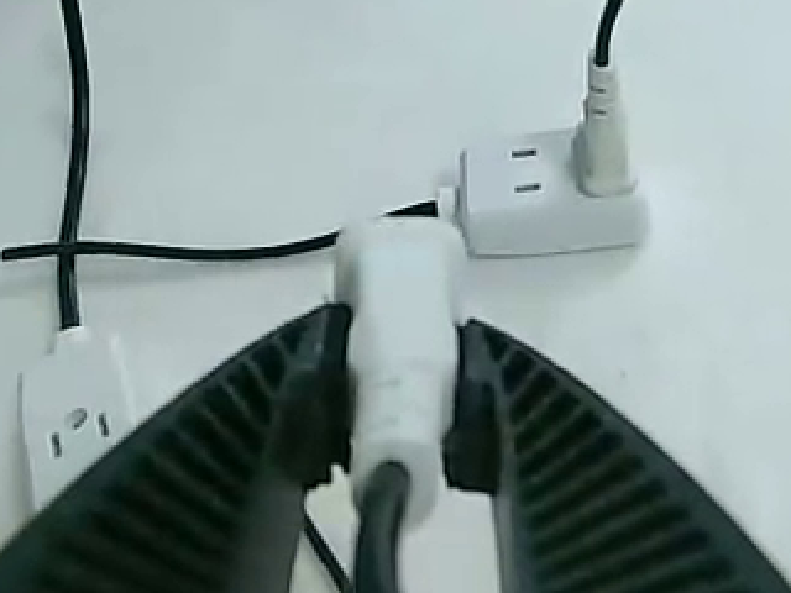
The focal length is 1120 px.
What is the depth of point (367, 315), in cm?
13.3
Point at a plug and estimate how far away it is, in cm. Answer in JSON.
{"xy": [391, 270], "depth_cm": 13.8}
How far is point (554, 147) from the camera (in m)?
0.297
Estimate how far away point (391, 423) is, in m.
0.119
